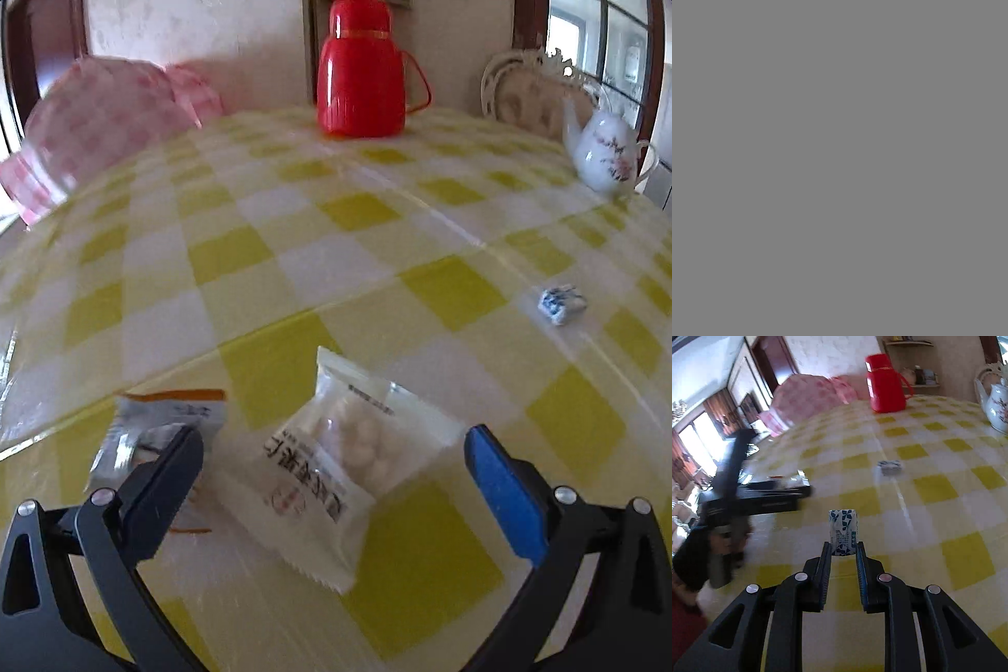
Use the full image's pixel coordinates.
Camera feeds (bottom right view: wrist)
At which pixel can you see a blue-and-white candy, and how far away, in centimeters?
[843, 532], 12.7 centimeters

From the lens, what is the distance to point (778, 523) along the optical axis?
0.796 ft

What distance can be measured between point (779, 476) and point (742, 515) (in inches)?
8.66

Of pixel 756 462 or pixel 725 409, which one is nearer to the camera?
pixel 756 462

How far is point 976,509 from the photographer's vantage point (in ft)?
0.480

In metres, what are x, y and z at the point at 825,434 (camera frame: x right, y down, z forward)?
(-0.047, -0.225, 0.479)

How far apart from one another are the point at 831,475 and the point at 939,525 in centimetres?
20.5

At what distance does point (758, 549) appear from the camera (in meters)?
0.215

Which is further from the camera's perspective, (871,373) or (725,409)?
(725,409)

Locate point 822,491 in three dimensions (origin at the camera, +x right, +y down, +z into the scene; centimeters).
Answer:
(-2.8, -2.2, 26.5)

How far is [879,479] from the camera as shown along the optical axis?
0.242m

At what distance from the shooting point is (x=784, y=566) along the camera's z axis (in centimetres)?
18.1

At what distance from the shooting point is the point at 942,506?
0.556 feet

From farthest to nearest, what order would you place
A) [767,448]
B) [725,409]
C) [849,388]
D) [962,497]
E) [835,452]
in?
[725,409], [849,388], [767,448], [835,452], [962,497]

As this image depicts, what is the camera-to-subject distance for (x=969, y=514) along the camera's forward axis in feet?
0.482

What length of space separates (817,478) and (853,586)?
209 mm

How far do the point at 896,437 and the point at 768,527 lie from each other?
326 millimetres

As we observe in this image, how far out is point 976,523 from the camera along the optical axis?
0.444ft
